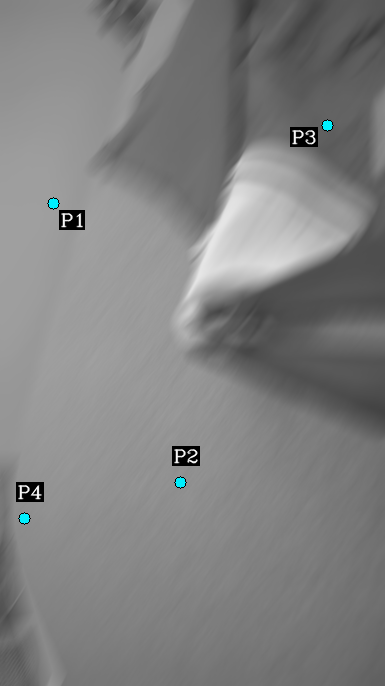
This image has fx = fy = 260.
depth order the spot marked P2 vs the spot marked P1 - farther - The spot marked P1
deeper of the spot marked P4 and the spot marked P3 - The spot marked P4
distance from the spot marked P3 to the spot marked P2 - 24.4 cm
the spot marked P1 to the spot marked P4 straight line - 63.4 cm
